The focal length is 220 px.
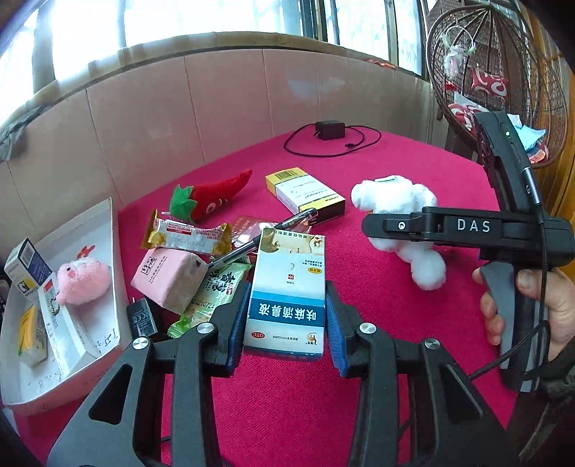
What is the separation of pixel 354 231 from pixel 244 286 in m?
0.171

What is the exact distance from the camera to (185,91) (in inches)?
13.14

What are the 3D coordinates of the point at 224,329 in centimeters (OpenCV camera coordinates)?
(-2.3, 3.6, 7.8)

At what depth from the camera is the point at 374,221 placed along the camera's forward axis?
0.528ft

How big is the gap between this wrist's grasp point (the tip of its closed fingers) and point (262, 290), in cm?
3.1

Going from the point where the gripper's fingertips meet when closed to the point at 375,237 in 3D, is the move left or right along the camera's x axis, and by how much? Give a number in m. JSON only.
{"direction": "right", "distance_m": 0.074}

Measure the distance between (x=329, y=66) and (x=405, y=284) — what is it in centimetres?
69.6

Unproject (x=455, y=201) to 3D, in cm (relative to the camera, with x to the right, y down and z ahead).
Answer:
(27.1, -5.3, 27.3)

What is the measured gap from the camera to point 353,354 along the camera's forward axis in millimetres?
69

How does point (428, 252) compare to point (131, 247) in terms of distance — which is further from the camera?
point (131, 247)

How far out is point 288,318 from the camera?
9.6cm

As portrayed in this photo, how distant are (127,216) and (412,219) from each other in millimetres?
409

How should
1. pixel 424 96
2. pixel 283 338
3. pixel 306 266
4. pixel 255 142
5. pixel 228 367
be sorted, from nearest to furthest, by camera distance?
1. pixel 228 367
2. pixel 283 338
3. pixel 306 266
4. pixel 255 142
5. pixel 424 96

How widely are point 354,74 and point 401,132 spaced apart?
0.765 m

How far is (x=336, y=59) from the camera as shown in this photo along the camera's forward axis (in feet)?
1.824

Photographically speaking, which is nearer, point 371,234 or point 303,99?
point 371,234

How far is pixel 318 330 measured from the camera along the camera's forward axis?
0.094 m

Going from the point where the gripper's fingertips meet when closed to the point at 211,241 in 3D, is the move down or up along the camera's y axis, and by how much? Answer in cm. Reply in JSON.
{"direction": "up", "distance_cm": 2.9}

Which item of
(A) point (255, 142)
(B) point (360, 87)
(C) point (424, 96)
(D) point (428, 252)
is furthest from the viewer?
(C) point (424, 96)

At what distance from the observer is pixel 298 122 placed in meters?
0.577

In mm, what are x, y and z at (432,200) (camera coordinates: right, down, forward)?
(114, -27, 143)

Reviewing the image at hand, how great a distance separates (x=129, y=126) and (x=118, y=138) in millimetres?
30

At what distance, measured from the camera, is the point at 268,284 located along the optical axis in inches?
4.12

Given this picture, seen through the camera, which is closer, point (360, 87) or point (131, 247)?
point (131, 247)

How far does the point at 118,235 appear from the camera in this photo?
266 millimetres

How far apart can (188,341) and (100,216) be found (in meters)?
0.371

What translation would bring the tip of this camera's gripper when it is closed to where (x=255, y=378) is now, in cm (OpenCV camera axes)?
(-2.1, 6.7, 0.2)
